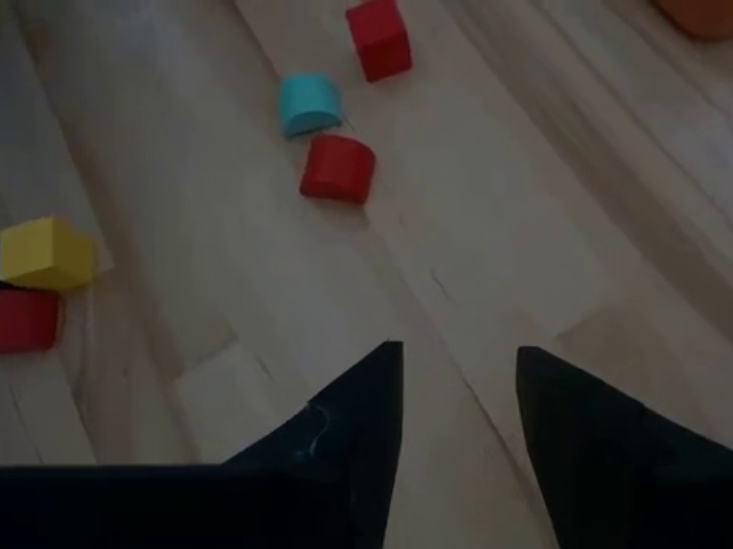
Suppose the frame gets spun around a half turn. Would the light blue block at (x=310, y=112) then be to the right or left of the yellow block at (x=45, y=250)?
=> left
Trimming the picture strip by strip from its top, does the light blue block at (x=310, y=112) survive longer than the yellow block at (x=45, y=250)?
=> no
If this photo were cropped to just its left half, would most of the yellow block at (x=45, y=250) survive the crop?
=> yes
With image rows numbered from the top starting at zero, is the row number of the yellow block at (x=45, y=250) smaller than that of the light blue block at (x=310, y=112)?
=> no
